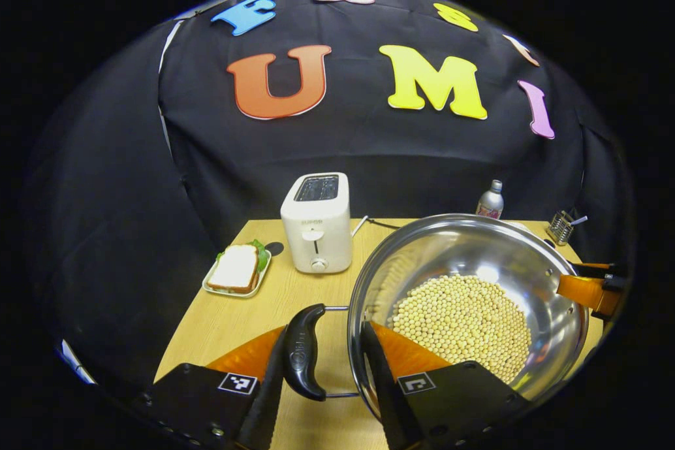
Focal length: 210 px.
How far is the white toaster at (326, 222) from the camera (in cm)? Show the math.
Physical size ≈ 11.2 cm
Edge pixels: (284, 226), (350, 221)
Size in pixels = √((350 - 284)² + (226 - 221)²) = 66 px
Depth = focal length · physical size / size in pixels = 210 · 11.2 / 66 = 35.6 cm
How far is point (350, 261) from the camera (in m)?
0.412
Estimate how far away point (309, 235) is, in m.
0.339
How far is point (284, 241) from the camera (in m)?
0.508
